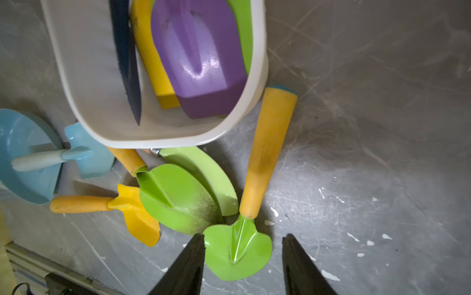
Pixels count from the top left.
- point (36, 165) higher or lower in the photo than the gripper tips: higher
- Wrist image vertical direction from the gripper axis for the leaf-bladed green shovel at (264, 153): up
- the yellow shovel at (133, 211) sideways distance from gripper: left 15.1 cm
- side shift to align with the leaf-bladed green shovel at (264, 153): right 1.8 cm
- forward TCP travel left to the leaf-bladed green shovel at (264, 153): 5.1 cm
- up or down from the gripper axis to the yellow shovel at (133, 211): down
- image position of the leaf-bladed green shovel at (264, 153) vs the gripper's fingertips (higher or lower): higher
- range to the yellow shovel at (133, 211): 23.0 cm
